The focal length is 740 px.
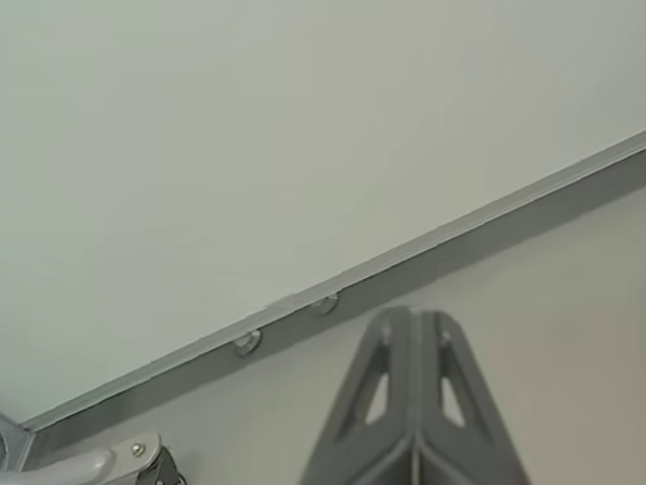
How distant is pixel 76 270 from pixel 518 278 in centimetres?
45.3

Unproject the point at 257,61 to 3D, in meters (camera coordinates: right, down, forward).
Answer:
(-0.055, -0.154, 0.637)

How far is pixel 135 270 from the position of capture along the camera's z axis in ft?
2.53

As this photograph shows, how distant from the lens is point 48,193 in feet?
2.34

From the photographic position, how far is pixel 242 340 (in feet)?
2.93

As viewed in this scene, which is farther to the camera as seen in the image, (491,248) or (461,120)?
(491,248)

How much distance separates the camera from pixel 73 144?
68.2cm

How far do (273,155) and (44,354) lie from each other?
36.8 cm

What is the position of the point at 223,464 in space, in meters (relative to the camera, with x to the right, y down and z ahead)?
(-0.106, 0.239, 0.785)

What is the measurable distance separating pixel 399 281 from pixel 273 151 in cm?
23.9

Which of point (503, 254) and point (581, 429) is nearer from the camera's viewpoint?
point (581, 429)

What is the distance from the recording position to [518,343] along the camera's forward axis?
2.219 ft

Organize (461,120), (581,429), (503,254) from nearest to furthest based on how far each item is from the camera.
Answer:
(581,429) < (461,120) < (503,254)

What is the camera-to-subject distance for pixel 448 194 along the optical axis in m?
0.72

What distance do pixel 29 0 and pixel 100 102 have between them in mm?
97

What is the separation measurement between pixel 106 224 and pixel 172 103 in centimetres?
15.2

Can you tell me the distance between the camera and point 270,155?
0.69 metres

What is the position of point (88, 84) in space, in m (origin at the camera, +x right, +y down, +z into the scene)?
(-0.199, -0.135, 0.648)

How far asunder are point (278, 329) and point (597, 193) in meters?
0.41

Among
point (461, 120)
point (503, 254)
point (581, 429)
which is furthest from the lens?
point (503, 254)

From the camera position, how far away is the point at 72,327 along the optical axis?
819 mm

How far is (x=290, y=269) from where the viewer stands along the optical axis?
0.78 meters

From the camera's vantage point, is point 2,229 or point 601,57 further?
point 2,229
